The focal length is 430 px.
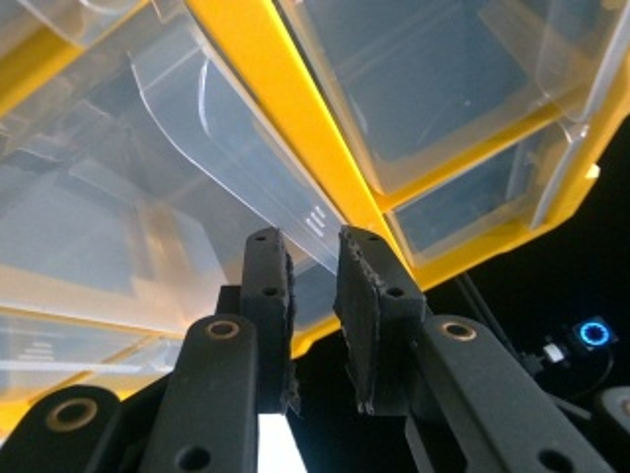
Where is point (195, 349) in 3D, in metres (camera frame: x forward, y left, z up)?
(0.064, 0.018, -0.017)

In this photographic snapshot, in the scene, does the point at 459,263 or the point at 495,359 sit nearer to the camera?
the point at 495,359

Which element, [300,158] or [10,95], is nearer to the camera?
[10,95]

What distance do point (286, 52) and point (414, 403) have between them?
0.235 feet

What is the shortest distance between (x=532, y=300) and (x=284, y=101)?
2.371m

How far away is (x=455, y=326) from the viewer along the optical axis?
74mm

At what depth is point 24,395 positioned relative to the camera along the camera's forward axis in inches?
7.50

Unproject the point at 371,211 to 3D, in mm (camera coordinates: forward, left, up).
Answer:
(168, -21, 9)

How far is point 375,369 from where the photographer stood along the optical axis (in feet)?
0.258

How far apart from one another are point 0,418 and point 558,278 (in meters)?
2.393

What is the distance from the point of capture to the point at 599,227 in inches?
85.88

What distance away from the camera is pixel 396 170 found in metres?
0.172

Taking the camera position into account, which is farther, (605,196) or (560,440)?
(605,196)

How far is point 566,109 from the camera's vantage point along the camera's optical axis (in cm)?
18.2

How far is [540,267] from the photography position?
221.4cm

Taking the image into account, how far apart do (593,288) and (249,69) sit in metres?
2.450

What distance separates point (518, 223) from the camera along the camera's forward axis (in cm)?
28.8
